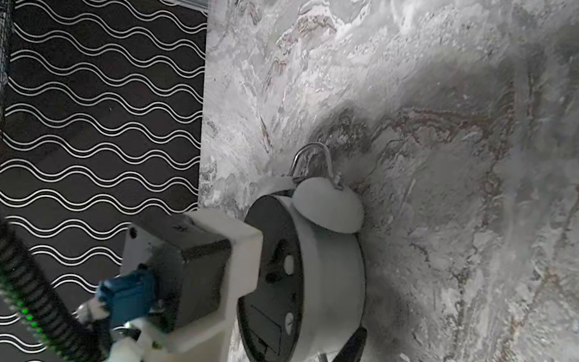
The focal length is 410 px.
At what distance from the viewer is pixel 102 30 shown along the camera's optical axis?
29.35 inches

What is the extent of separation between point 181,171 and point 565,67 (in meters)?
0.686

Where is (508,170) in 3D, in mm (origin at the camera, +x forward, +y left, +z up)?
(183, -102, 5)

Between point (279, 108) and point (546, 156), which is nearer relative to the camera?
point (546, 156)

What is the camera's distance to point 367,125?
0.288 meters

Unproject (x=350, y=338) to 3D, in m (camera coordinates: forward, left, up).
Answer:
(0.252, -0.039, -0.093)

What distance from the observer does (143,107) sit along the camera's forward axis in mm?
757

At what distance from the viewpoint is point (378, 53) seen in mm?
283

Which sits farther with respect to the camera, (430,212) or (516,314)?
(430,212)

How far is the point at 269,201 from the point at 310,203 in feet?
0.098

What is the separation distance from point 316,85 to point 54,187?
0.520 m

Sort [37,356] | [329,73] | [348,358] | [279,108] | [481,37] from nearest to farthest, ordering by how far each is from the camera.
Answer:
[481,37] < [348,358] < [329,73] < [279,108] < [37,356]

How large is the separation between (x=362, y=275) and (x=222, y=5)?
0.525 meters

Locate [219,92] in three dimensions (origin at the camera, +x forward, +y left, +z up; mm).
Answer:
(640, 104, 124)

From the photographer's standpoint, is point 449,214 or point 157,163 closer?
point 449,214

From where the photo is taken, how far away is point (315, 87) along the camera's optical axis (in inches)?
14.31

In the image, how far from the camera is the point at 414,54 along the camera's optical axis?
0.823 feet

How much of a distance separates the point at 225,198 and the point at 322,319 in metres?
0.351

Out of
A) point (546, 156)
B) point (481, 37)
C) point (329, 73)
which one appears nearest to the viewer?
point (546, 156)

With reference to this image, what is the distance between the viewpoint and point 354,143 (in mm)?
299

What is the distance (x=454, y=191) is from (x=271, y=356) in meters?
0.152

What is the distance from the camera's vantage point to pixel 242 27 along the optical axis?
0.565 meters

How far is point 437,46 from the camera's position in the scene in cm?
23.4
